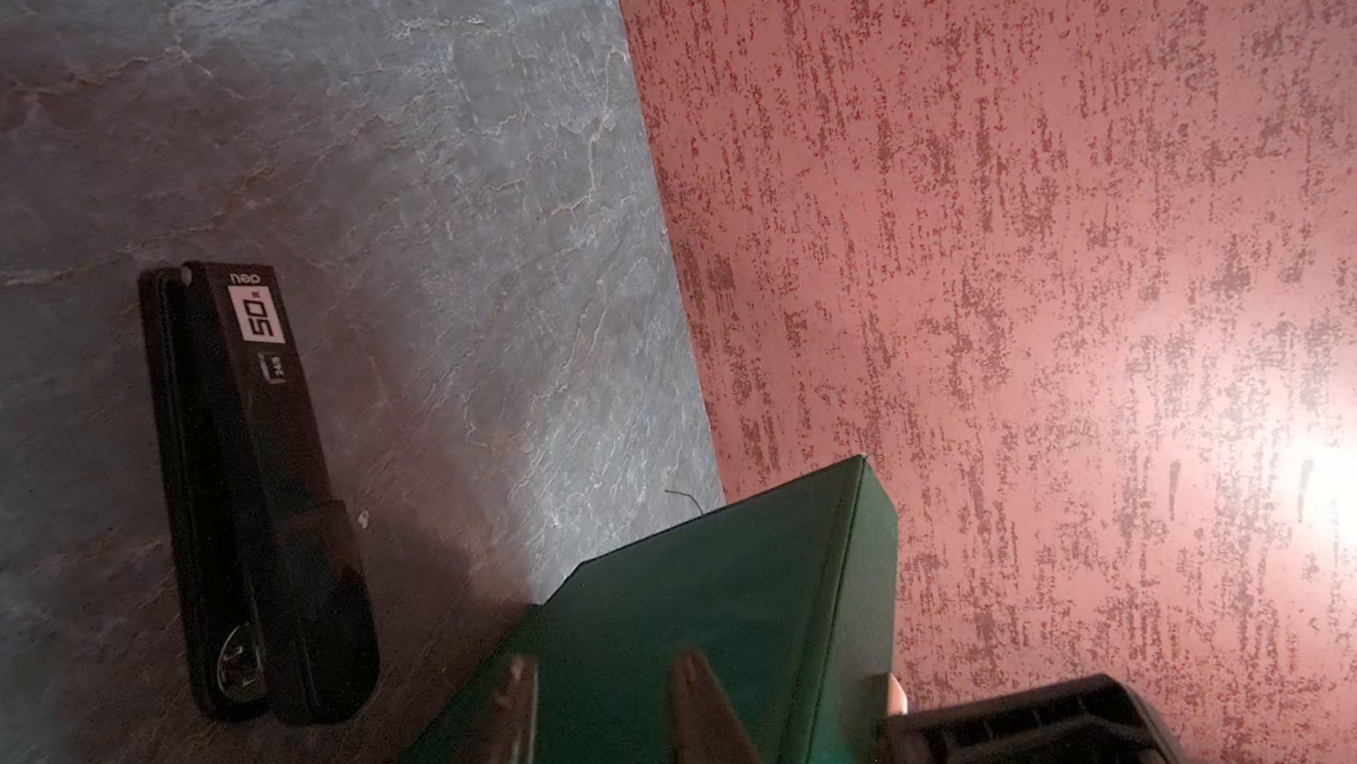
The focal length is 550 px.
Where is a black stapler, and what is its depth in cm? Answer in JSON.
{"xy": [275, 610], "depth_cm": 17.1}
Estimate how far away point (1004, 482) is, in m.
0.619
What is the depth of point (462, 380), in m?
0.317
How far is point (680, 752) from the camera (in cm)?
8.3
